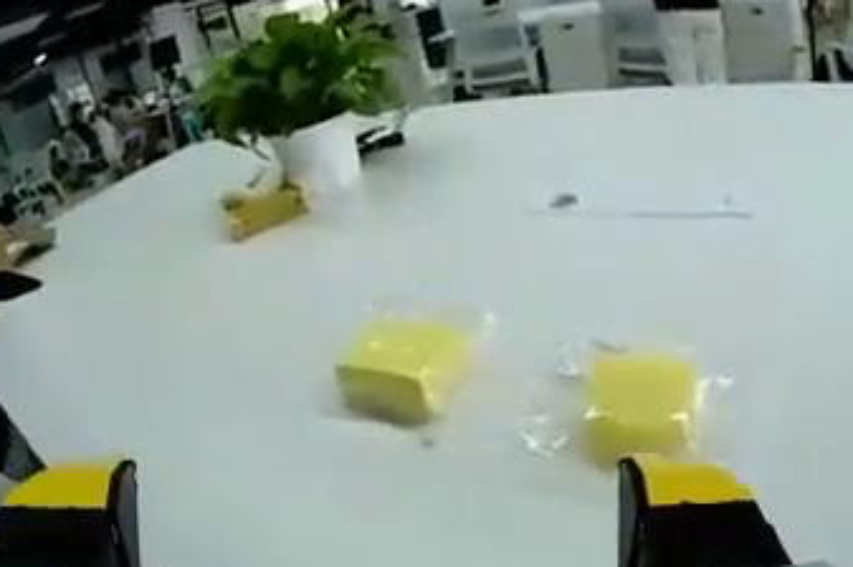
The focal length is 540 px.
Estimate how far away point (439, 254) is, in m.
0.627
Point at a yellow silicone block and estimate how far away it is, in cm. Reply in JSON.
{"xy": [403, 368], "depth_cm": 38.9}
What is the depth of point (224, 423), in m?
0.445
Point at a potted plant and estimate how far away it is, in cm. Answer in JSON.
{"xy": [284, 89], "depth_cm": 78.2}
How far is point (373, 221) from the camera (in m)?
0.780
